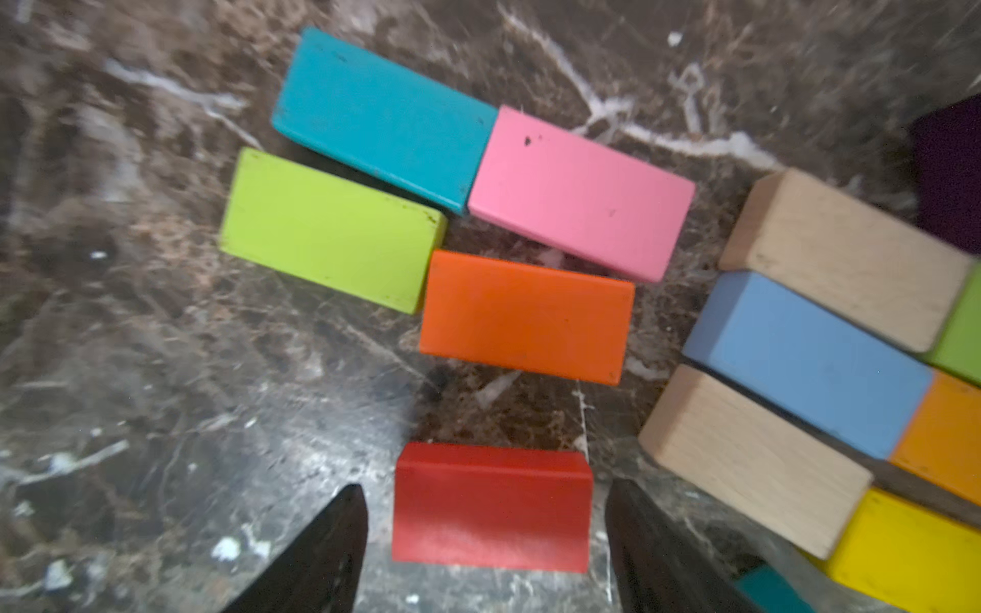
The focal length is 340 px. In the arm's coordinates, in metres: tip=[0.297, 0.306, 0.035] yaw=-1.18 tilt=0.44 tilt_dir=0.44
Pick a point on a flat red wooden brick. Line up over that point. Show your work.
Flat red wooden brick: pixel (491, 510)
Where the gripper would land: (491, 486)
Error right in the image ~ 0.000 m
Error up in the image ~ -0.008 m
Image right, in the arm's axes = (cos(yaw), sin(yaw)) = (cos(-1.18), sin(-1.18)) = (0.381, -0.925)
Image up, in the arm's axes = (-sin(yaw), cos(yaw)) = (0.925, 0.381)
Move = error right * image right + error up * image up = 0.000 * (0.381, -0.925) + (-0.008) * (0.925, 0.381) = (-0.007, -0.003) m
Target = tip + move = (0.297, 0.306) + (-0.007, -0.003) = (0.290, 0.303) m
Length of the move = sqrt((-0.007)**2 + (-0.003)**2) = 0.008 m
Lined up to begin with (within 0.02 m)? 0.008 < 0.02, so yes
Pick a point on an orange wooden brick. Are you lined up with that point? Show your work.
Orange wooden brick: pixel (525, 319)
Where the gripper would land: (491, 486)
Error right in the image ~ 0.009 m
Error up in the image ~ 0.046 m
Image right, in the arm's axes = (cos(yaw), sin(yaw)) = (cos(-1.18), sin(-1.18)) = (0.381, -0.925)
Image up, in the arm's axes = (-sin(yaw), cos(yaw)) = (0.925, 0.381)
Move = error right * image right + error up * image up = 0.009 * (0.381, -0.925) + 0.046 * (0.925, 0.381) = (0.046, 0.009) m
Target = tip + move = (0.297, 0.306) + (0.046, 0.009) = (0.343, 0.315) m
Length of the move = sqrt(0.046**2 + 0.009**2) = 0.047 m
Lined up (within 0.02 m)? 0.047 >= 0.02, so no
